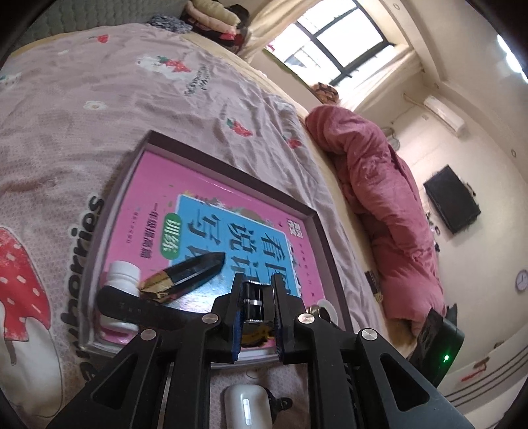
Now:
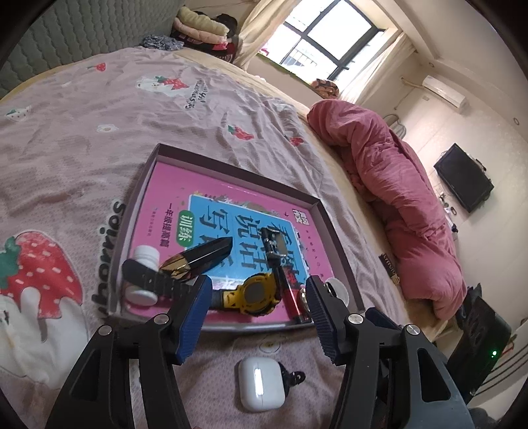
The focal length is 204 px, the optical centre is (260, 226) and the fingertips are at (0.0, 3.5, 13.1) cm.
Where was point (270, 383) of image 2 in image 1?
[258, 411]
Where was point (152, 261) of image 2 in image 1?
[132, 281]
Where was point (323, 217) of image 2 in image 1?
[318, 230]
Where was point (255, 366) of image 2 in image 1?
[242, 393]
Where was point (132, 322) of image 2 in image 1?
[108, 353]
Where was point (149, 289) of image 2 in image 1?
[129, 320]
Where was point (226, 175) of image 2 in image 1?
[220, 174]
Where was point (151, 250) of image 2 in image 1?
[131, 268]
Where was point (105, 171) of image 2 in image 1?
[85, 157]
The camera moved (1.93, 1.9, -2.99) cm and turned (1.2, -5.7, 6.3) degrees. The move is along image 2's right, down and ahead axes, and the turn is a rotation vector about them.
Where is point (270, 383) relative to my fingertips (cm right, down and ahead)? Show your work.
Match in image 1: (258, 411)
Lens distortion: too large to triangulate
Depth ≈ 14.8 cm
Right of the camera ≈ 0.9 cm
Down from the camera ≈ 14.6 cm
Offset = (right, down, depth) - fingertips = (0.9, 14.6, 14.8) - (0.0, 3.5, 13.1) = (0.9, 11.1, 1.7) cm
Is that point where the fingertips would close? no
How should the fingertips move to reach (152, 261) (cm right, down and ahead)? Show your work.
Match in image 1: (132, 281)
Lens distortion: too large to triangulate
Depth ≈ 15.0 cm
Right of the camera ≈ -8.9 cm
Down from the camera ≈ 2.9 cm
Offset = (right, down, depth) - fingertips = (-8.9, 2.9, 15.0) - (0.0, 3.5, 13.1) = (-8.9, -0.6, 1.9) cm
Is that point where the fingertips would close? no
